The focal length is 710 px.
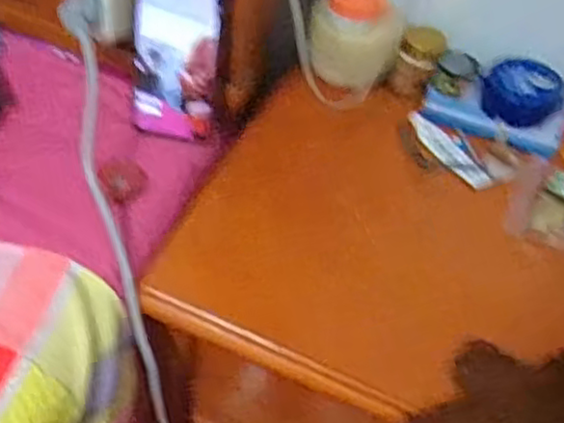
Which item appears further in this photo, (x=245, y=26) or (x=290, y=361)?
(x=245, y=26)

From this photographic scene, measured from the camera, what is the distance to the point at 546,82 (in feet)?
2.340

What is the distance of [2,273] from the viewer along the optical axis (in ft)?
1.725

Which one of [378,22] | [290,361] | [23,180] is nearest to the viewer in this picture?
[290,361]

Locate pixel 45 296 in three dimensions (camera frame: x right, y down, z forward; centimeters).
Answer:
(-18.1, 6.6, 52.5)

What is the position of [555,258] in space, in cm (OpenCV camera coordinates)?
(23.2, 4.0, 65.5)

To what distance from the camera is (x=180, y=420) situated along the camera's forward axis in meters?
0.766

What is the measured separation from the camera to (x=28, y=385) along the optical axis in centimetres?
48.5

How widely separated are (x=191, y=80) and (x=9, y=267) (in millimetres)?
225

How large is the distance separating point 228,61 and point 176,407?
37.8 centimetres

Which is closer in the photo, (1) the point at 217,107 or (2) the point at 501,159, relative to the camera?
(1) the point at 217,107

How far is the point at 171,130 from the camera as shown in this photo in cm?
64.1

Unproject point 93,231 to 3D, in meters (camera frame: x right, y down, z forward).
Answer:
(-0.161, 0.017, 0.587)

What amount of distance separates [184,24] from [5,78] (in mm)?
215

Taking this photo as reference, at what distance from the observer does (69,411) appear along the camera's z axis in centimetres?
50.6

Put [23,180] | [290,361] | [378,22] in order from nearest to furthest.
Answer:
[290,361], [23,180], [378,22]

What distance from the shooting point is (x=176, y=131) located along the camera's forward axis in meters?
0.641

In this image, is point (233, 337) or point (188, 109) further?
point (188, 109)

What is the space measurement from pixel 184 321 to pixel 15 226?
16.9cm

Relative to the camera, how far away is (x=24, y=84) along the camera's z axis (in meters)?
0.674

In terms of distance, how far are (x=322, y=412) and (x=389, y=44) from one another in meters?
0.367

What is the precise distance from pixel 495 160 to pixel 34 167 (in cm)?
43.2

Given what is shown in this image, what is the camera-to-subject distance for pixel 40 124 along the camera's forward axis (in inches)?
25.73
